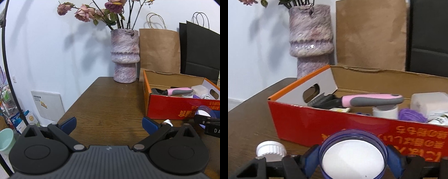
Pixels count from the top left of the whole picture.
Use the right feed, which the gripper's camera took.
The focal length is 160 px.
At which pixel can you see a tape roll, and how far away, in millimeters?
(385, 111), 255 millimeters

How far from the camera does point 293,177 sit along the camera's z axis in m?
0.07

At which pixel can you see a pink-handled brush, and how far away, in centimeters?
[372,100], 27.8 centimeters

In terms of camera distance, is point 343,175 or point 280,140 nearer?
point 343,175

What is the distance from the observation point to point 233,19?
0.66 m

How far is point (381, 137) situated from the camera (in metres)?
0.17

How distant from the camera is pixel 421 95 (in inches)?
11.35

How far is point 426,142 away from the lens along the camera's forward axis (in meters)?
0.15

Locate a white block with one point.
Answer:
(432, 102)

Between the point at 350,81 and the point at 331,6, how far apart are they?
0.897 feet

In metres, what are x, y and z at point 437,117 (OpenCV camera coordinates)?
(0.169, 0.045, 0.232)

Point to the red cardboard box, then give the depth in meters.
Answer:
[374,126], 0.169 meters

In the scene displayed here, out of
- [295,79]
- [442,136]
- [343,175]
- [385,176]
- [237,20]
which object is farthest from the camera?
[237,20]

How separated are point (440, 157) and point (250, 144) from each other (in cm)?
29.3

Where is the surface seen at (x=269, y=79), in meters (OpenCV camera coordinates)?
(-0.316, -0.054, 0.691)

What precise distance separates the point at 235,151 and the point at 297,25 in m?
0.34

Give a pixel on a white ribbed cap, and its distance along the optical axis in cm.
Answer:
(271, 150), 17.3 cm

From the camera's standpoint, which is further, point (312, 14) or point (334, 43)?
point (334, 43)

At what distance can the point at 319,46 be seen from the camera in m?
0.43

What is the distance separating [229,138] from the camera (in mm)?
250

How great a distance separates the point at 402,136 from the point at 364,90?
253 millimetres

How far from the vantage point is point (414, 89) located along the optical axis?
0.36m
